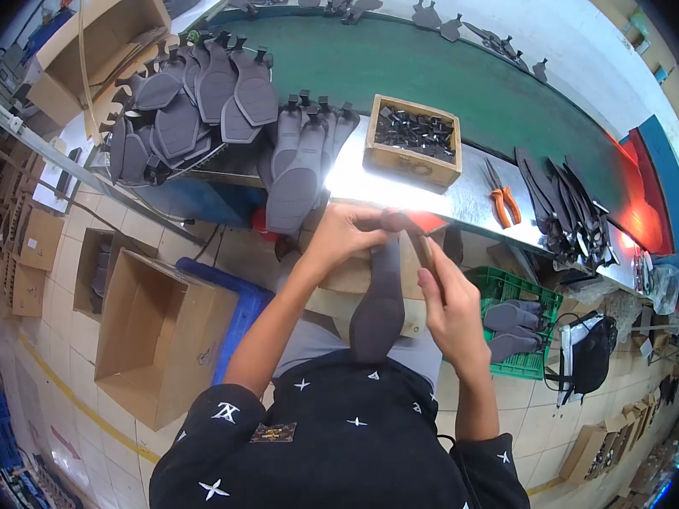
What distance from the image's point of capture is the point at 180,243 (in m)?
1.239

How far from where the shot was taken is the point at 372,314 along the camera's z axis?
39.4 centimetres

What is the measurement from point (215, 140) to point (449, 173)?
0.420 meters

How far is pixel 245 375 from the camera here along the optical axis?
0.347m

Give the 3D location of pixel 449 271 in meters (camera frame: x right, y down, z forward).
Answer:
(0.118, 0.018, 0.261)

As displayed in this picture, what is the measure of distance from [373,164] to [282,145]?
17.3 centimetres

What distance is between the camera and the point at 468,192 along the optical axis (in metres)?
0.483

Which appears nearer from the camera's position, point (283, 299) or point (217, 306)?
point (283, 299)

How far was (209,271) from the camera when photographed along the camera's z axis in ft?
3.119

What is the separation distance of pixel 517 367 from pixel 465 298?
25.87 inches

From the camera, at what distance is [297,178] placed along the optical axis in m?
0.438

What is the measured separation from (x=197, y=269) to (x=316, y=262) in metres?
0.781

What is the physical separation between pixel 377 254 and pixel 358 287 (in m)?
0.058

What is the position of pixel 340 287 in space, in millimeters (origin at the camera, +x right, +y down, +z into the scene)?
(1, 51, 401)

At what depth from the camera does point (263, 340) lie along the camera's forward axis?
34.7cm

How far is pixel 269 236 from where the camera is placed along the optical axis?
47.95 inches

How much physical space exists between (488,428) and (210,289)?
71.3 centimetres

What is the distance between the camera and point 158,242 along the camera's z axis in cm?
122.6

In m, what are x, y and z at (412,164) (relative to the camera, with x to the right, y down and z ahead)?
(0.131, -0.160, 0.433)
